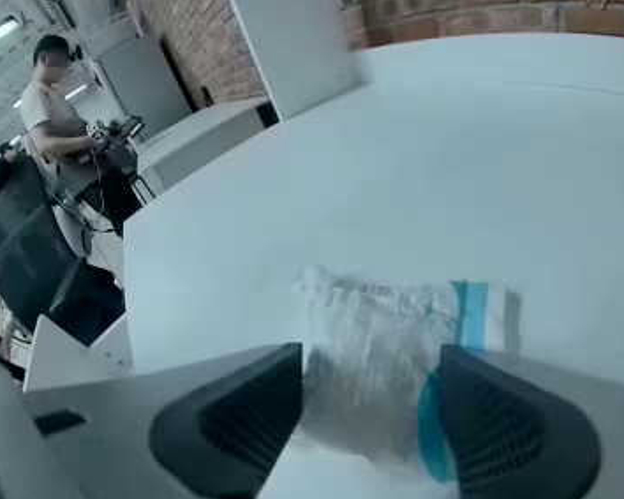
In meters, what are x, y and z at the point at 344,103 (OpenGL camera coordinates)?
(0.058, 0.293, -0.482)

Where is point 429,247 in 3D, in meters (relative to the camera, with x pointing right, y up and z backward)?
(0.075, 0.000, -0.161)

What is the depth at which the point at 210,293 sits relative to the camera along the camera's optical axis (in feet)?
0.704

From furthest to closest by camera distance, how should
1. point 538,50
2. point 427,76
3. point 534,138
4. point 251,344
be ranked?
point 427,76 > point 538,50 > point 534,138 > point 251,344

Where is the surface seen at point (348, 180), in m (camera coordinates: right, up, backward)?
(0.035, 0.069, -0.259)

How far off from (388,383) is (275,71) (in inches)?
22.13

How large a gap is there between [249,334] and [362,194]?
0.480 ft

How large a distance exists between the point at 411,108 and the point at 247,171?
0.267 metres

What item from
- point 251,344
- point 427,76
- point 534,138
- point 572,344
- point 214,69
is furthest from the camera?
point 214,69

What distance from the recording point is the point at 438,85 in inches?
15.49

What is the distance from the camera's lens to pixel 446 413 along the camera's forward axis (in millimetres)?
80

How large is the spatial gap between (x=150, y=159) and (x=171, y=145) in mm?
102

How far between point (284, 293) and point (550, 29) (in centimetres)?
55.6

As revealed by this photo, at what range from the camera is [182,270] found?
0.256 metres

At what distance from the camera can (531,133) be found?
0.650 ft

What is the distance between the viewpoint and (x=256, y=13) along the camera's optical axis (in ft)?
1.295

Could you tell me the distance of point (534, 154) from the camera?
17.6 centimetres

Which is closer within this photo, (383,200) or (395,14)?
(383,200)

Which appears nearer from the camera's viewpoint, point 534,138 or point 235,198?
point 534,138

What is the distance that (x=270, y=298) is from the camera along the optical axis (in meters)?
0.185

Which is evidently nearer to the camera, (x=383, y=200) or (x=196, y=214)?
(x=383, y=200)

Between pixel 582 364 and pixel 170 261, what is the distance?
33.7 cm

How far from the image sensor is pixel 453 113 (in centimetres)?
28.7
